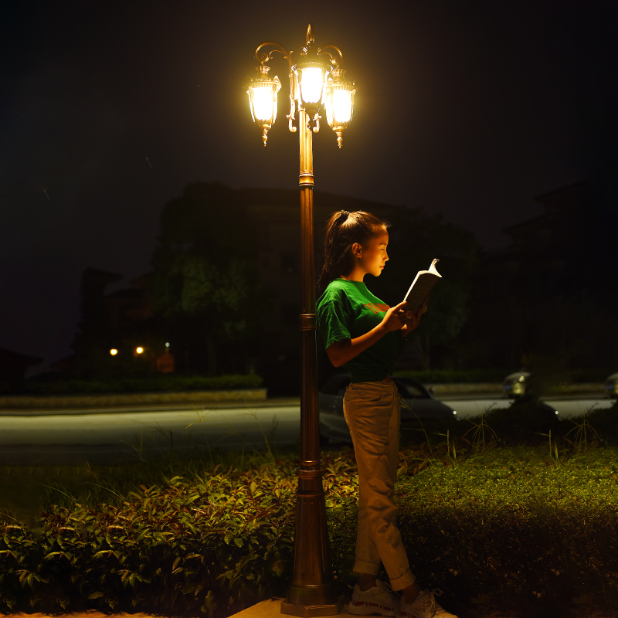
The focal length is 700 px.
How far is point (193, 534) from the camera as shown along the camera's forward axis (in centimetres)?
454

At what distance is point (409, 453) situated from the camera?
665 cm

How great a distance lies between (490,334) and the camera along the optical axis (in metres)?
41.5

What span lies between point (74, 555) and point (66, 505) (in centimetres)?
105

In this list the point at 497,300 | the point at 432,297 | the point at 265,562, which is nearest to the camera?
the point at 265,562

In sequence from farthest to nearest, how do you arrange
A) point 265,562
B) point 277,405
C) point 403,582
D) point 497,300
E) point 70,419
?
1. point 497,300
2. point 277,405
3. point 70,419
4. point 265,562
5. point 403,582

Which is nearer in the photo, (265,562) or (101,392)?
(265,562)

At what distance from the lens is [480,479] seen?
5.20 meters

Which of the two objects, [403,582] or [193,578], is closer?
[403,582]

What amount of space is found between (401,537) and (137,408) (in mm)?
20924

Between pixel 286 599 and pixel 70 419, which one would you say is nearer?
pixel 286 599

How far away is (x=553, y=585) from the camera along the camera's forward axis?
4074mm

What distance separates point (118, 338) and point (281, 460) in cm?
2952

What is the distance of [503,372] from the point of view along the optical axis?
31.3 metres

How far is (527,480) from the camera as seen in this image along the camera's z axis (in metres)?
5.12

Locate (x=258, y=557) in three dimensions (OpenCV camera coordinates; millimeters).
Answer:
(-319, 1567, 4410)

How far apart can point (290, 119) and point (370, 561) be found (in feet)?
9.72

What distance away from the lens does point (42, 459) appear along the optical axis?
12.2 meters

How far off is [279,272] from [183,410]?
1752 centimetres

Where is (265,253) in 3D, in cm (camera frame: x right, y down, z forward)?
(-247, -313, 3962)

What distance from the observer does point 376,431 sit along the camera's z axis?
3871 mm

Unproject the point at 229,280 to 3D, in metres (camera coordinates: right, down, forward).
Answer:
(-3.60, -1.28, 31.81)

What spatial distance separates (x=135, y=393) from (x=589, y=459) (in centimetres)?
2145
